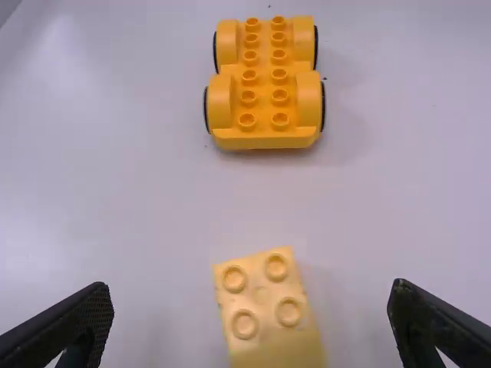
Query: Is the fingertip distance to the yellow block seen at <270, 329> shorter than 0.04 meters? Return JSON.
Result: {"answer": true}
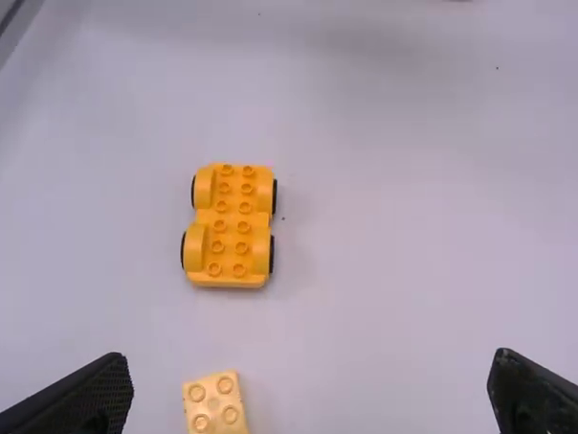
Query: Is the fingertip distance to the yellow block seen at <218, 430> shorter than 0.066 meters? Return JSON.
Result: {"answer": false}
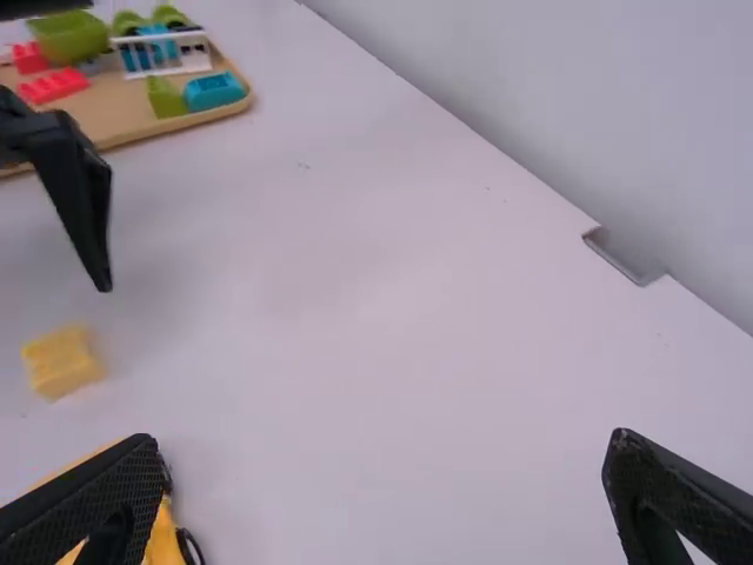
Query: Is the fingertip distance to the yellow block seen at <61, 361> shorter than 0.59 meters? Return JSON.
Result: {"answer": true}
